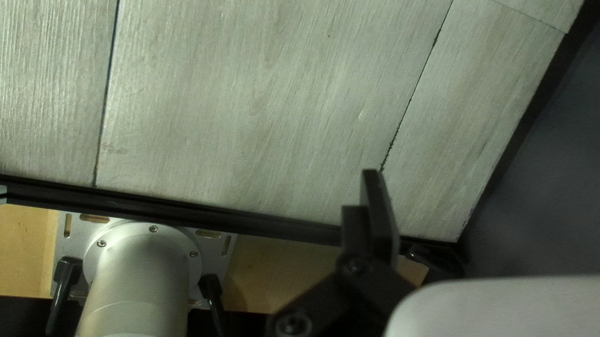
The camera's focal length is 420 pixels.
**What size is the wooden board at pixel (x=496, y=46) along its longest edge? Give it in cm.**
29.4

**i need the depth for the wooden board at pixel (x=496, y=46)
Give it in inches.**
18.2

